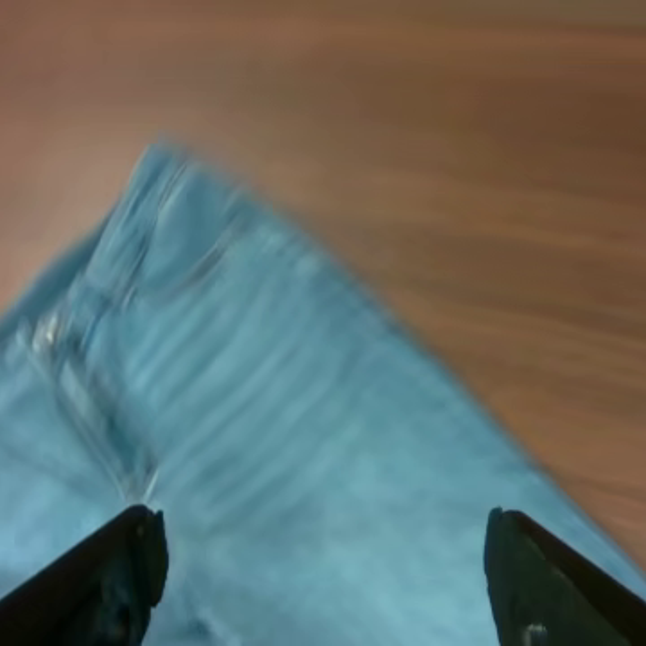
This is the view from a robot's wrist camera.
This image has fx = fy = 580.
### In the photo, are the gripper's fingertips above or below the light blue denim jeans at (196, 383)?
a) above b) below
b

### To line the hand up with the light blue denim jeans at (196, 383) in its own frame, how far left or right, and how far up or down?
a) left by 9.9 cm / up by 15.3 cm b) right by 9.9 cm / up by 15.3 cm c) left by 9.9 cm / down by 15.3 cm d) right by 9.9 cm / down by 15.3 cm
c

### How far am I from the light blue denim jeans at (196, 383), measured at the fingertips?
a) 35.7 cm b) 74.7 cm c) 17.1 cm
a

